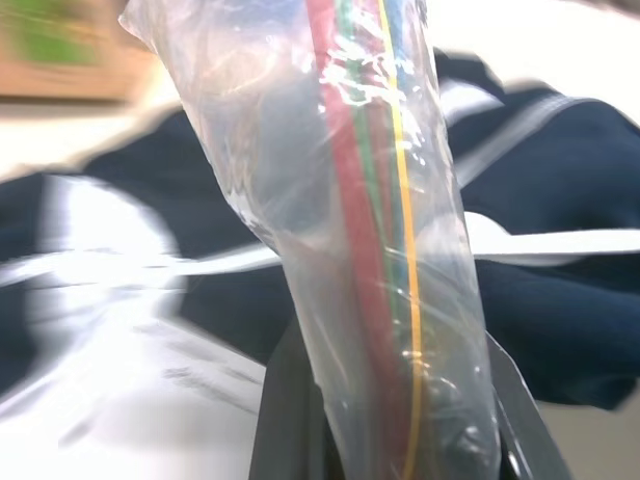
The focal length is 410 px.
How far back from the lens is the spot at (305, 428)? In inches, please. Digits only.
2.0

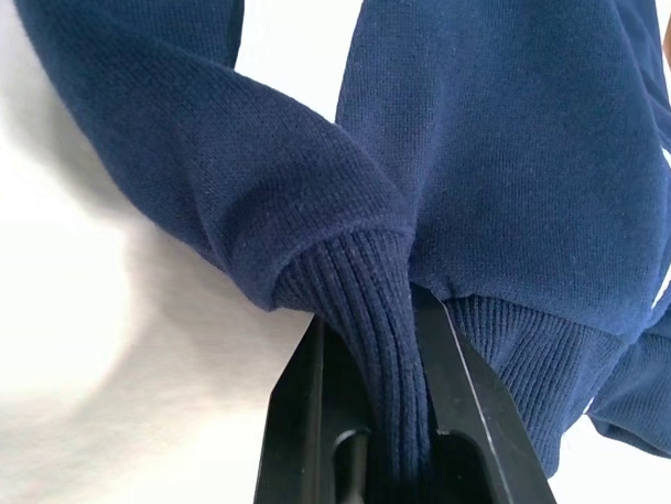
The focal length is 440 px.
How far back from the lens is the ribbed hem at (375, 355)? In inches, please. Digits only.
2.3

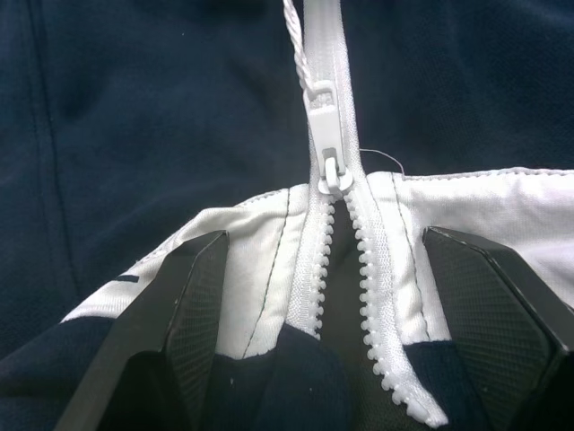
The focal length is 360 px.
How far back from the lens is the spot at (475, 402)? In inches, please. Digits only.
3.0

